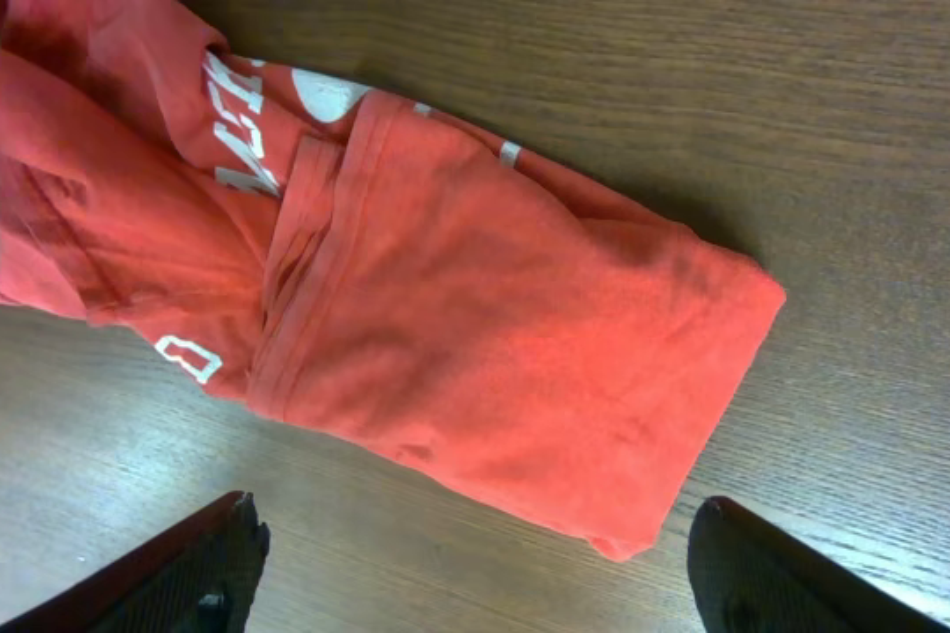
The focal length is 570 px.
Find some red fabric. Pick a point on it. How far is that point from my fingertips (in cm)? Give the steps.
Where the fingertips would meet: at (473, 524), depth ≈ 9.5 cm
Red fabric: at (438, 305), depth ≈ 24.1 cm
Forward = object depth - fingertip depth = 24.1 - 9.5 = 14.6 cm
Right of the fingertips ≈ -1.5 cm
Down from the fingertips ≈ -3.9 cm
Straight-line distance = √(forward² + right² + down²) = √(14.6² + (-1.5)² + (-3.9)²) = 15.2 cm
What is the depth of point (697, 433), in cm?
22.7
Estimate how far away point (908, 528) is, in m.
0.231
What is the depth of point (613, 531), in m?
0.242
